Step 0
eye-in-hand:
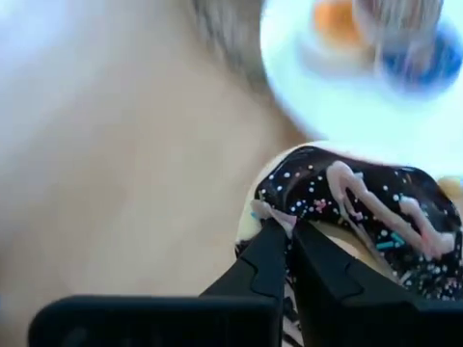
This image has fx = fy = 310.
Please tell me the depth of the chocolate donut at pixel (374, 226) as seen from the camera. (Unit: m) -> About 0.096 m.
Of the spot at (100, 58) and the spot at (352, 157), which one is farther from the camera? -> The spot at (100, 58).
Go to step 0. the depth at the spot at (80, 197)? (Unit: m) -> About 0.220 m.
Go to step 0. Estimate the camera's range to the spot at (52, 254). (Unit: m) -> About 0.212 m.
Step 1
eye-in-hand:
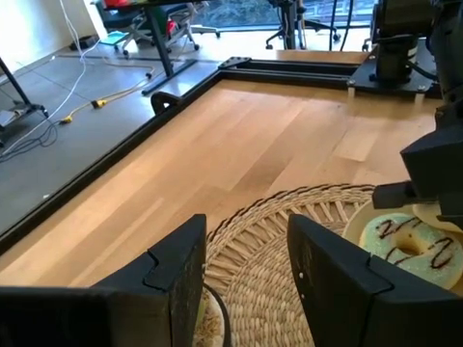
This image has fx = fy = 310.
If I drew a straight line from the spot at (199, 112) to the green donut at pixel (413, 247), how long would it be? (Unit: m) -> About 0.483 m.
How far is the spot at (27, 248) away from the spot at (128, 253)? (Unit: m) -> About 0.166 m.
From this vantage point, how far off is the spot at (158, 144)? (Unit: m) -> About 0.592 m.
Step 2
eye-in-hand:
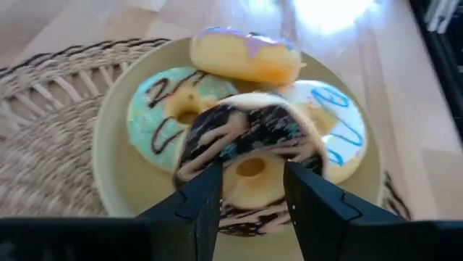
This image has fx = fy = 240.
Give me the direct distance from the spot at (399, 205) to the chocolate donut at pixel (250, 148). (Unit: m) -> About 0.144 m.
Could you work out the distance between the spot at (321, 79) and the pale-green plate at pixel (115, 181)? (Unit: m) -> About 0.177 m.
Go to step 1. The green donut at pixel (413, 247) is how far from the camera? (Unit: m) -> About 0.292 m.
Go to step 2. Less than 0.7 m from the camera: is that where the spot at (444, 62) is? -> Yes.
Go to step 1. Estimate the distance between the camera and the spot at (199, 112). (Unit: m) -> About 0.665 m.
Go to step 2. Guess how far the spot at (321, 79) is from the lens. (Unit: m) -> About 0.203 m.
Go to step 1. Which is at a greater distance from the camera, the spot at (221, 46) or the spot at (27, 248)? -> The spot at (221, 46).
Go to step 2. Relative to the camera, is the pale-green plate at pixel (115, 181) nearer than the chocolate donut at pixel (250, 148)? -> No.
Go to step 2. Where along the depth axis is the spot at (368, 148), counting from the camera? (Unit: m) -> About 0.182 m.
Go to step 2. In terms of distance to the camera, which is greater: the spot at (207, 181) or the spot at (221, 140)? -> The spot at (221, 140).
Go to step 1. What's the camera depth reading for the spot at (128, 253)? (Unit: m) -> About 0.389 m.
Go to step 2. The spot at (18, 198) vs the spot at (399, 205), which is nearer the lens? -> The spot at (18, 198).
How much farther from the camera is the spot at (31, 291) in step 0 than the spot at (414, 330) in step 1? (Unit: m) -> 0.157 m.
